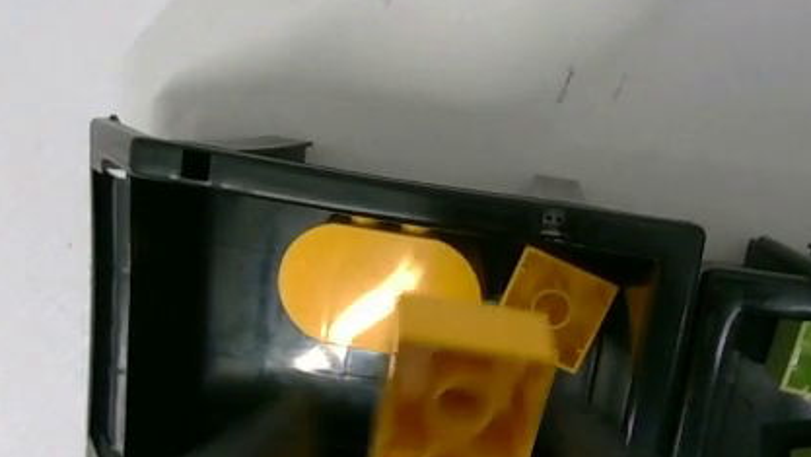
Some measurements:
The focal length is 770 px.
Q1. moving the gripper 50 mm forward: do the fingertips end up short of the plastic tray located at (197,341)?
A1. Yep.

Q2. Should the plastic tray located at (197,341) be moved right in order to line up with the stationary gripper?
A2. Yep.

